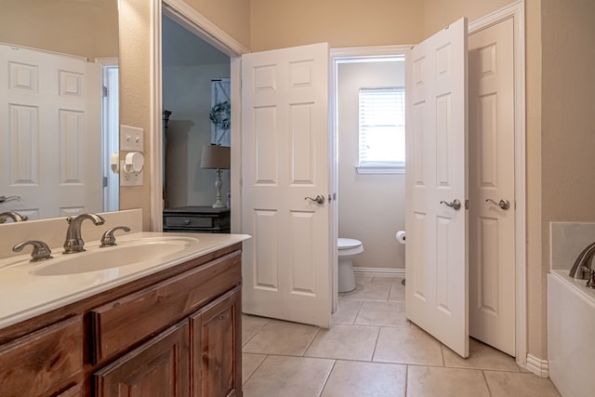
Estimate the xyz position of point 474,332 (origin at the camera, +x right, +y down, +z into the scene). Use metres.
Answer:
(1.15, 0.87, 2.66)

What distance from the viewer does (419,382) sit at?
6.97 feet

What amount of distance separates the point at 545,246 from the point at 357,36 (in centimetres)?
195

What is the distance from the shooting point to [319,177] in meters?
2.92

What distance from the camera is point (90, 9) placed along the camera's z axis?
5.56 ft

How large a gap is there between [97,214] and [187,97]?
9.63 feet

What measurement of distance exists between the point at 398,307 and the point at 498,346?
1.02 m

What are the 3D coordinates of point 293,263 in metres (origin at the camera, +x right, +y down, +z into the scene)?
(-0.03, 0.48, 3.03)

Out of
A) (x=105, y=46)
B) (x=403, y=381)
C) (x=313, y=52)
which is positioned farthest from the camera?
(x=313, y=52)

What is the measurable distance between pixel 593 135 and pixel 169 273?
2172mm

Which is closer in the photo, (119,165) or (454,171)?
(119,165)

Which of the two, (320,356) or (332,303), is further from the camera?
(332,303)

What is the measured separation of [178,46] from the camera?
3855mm

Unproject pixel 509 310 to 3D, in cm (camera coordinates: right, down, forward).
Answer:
(125, 65, 241)

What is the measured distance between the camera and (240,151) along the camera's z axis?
10.5ft

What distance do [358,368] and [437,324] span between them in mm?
688

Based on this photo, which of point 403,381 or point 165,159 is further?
point 165,159

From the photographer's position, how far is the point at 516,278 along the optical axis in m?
2.35

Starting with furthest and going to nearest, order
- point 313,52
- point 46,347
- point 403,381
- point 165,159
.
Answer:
1. point 165,159
2. point 313,52
3. point 403,381
4. point 46,347

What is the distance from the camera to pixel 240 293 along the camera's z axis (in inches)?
70.4

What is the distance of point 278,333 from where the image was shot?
9.34ft

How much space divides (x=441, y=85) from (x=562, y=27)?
26.9 inches

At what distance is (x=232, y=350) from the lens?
1.70 metres
